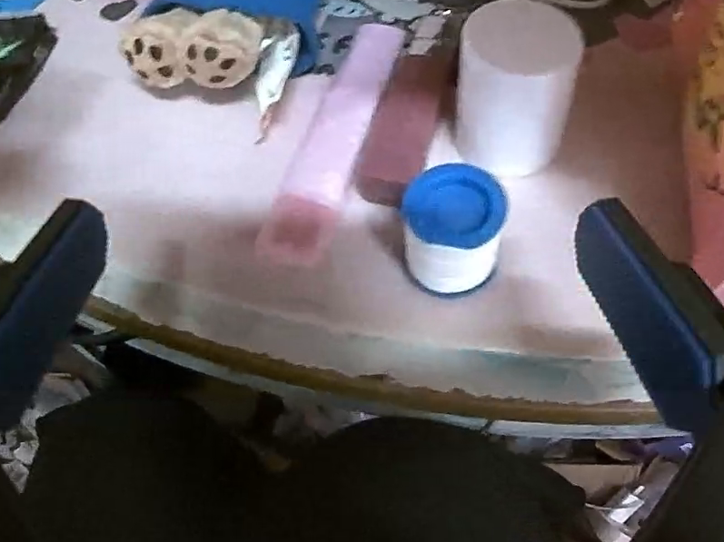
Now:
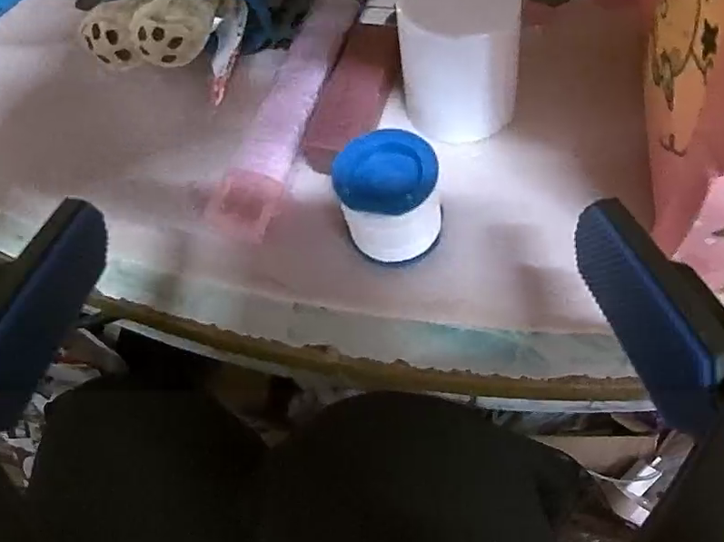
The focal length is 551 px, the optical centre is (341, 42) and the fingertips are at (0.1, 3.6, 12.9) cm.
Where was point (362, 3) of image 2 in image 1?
[408, 33]
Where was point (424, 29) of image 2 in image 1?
[489, 65]
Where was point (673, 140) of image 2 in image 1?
[719, 179]
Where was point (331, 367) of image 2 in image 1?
[380, 394]
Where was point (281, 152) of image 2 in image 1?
[334, 180]
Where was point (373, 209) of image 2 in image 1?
[445, 242]
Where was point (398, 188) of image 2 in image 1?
[467, 221]
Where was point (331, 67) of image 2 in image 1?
[380, 96]
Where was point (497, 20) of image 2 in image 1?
[560, 61]
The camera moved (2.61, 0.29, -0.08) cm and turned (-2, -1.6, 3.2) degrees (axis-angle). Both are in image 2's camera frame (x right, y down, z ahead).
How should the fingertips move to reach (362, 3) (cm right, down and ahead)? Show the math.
Same point in image 1: (408, 33)
Lens distortion: small
With the camera's turn undone = (408, 33) rotated by (2, 1.6, -3.2) degrees = (423, 10)
Disparity in x = 423 − 362 = 61 px
Pixels from centre = 423 − 341 = 82 px
Depth = (focal length × move right − pixels from centre × move ahead) / disparity = (551 × 2.61 − 82 × (-0.08)) / 61 = (1438.11 − (-6.56)) / 61 = 1444.67 / 61 = 23.7 cm
Right of the camera = (x − centre x) × depth / focal length = (362 − 341) × 23.7 / 551 = 0.9 cm
Down from the camera = (y − centre y) × depth / focal length = (3 − 42) × 23.7 / 551 = -1.7 cm
From the fingertips = (right, down, depth) − fingertips = (0.9, -1.7, 23.7) − (0.1, 3.6, 12.9) = (0.8, -5.3, 10.8) cm
Between the fingers? no
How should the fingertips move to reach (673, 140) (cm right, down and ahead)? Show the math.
Same point in image 1: (719, 179)
Lens distortion: too large to triangulate
Depth by eye ≈ 13.7 cm
Right of the camera ≈ 9.6 cm
Down from the camera ≈ 2.8 cm
From the fingertips = (right, down, depth) − fingertips = (9.6, 2.8, 13.7) − (0.1, 3.6, 12.9) = (9.5, -0.8, 0.8) cm
Between the fingers? no
